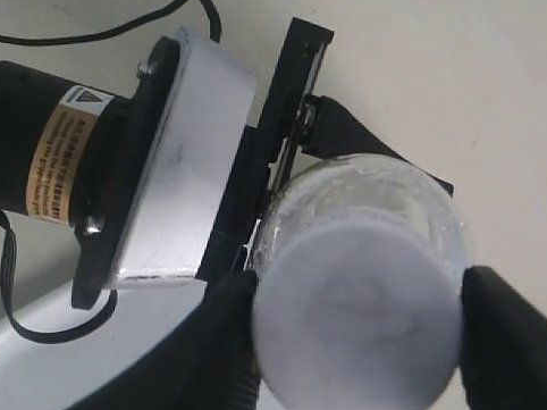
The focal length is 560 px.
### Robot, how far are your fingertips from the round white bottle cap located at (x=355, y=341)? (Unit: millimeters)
16

